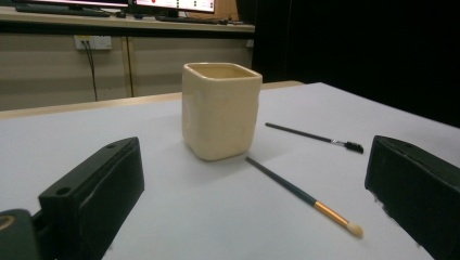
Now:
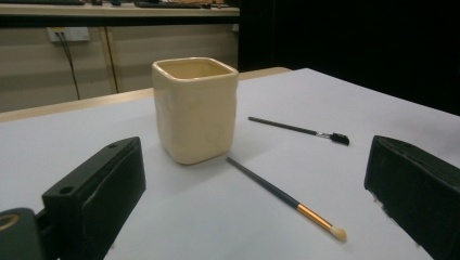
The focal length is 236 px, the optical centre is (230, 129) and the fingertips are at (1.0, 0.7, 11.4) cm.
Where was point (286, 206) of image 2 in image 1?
[304, 204]
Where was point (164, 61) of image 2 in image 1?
[193, 63]
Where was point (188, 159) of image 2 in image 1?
[210, 156]
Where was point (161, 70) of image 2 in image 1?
[191, 71]
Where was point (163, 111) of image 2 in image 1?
[190, 108]
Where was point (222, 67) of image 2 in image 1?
[246, 72]
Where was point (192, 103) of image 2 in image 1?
[219, 101]
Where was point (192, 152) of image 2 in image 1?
[215, 149]
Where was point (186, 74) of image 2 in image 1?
[213, 75]
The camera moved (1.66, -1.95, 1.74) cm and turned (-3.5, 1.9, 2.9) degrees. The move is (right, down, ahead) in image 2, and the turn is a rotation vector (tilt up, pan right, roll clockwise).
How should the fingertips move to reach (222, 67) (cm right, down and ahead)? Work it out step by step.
Same point in image 1: (246, 72)
Lens distortion: small
Without the rotation = (246, 72) rotated by (3.5, -1.9, -2.9) degrees = (235, 56)
Disparity in x = 235 − 222 = 13 px
Pixels from centre = 235 − 230 = 5 px
Depth = (focal length × move right − pixels from centre × move ahead) ÷ disparity = (236 × 1.66 − 5 × 1.74) ÷ 13 = (391.76 − 8.7) ÷ 13 = 383.06 ÷ 13 = 29.5 cm
Right of the camera = (x − centre x) × depth ÷ focal length = (222 − 230) × 29.5 ÷ 236 = -1.0 cm
Down from the camera = (y − centre y) × depth ÷ focal length = (67 − 129) × 29.5 ÷ 236 = -7.8 cm
Offset = (right, down, depth) − fingertips = (-1.0, -7.8, 29.5) − (1.0, 0.7, 11.4) = (-2.0, -8.5, 18.1) cm
Between the fingers? no
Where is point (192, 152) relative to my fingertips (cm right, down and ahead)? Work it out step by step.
Same point in image 1: (215, 149)
Lens distortion: small
Without the rotation = (215, 149) rotated by (3.5, -1.9, -2.9) degrees = (208, 136)
Disparity in x = 208 − 192 = 16 px
Pixels from centre = 208 − 230 = -22 px
Depth = (focal length × move right − pixels from centre × move ahead) ÷ disparity = (236 × 1.66 − (-22) × 1.74) ÷ 16 = (391.76 − (-38.28)) ÷ 16 = 430.04 ÷ 16 = 26.9 cm
Right of the camera = (x − centre x) × depth ÷ focal length = (192 − 230) × 26.9 ÷ 236 = -4.3 cm
Down from the camera = (y − centre y) × depth ÷ focal length = (152 − 129) × 26.9 ÷ 236 = 2.6 cm
Offset = (right, down, depth) − fingertips = (-4.3, 2.6, 26.9) − (1.0, 0.7, 11.4) = (-5.3, 1.9, 15.5) cm
Between the fingers? no
